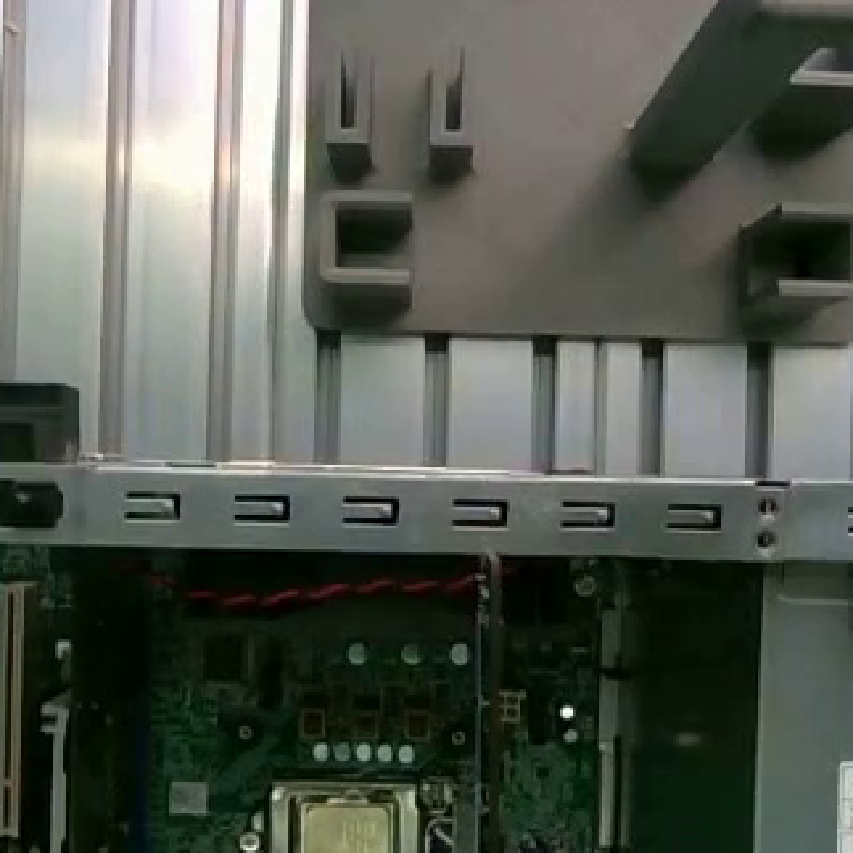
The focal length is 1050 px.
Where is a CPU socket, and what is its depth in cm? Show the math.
Position in the image: (339, 835)
Opposite edges: (270, 845), (421, 845)
Apparent span = 421 - 270 = 151 px
Physical span ≈ 5.3 cm
Depth = focal length · physical span / apparent span = 1050 · 5.3 / 151 = 36.9 cm
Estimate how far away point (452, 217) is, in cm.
37.5
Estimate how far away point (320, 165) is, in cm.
37.5
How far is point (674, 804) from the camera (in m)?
0.303
